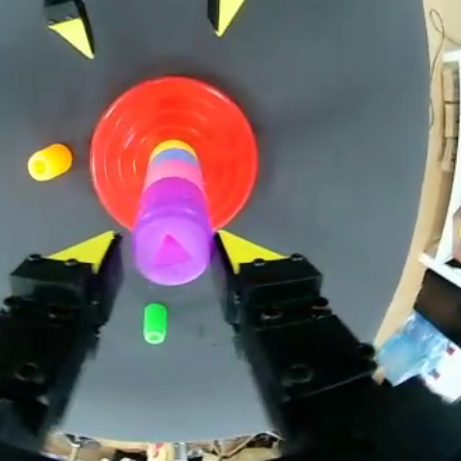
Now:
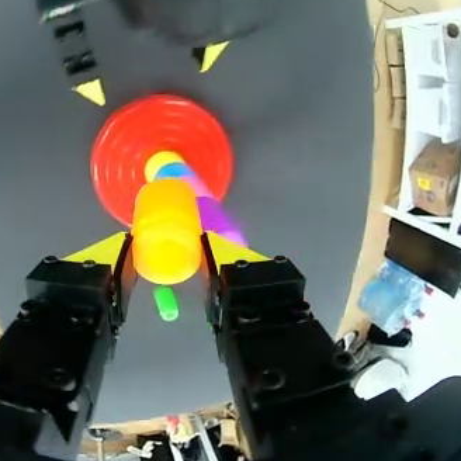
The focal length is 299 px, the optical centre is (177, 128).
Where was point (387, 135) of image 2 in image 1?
[435, 177]
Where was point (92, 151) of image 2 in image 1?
[93, 135]
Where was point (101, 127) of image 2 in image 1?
[107, 107]
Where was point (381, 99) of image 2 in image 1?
[434, 137]
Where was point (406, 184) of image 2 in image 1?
[448, 233]
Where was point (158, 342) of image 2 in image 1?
[141, 364]
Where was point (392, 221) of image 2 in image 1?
[428, 272]
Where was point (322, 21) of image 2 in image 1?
[373, 20]
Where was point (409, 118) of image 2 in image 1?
[459, 161]
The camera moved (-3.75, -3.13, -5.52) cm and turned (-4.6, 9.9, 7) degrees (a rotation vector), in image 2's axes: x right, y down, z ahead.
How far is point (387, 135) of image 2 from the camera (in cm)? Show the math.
Same point in image 1: (435, 177)
Lens distortion: too large to triangulate
Depth ≈ 131.1 cm
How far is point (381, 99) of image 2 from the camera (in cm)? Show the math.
Same point in image 1: (434, 137)
Lens distortion: too large to triangulate
Depth ≈ 127.1 cm
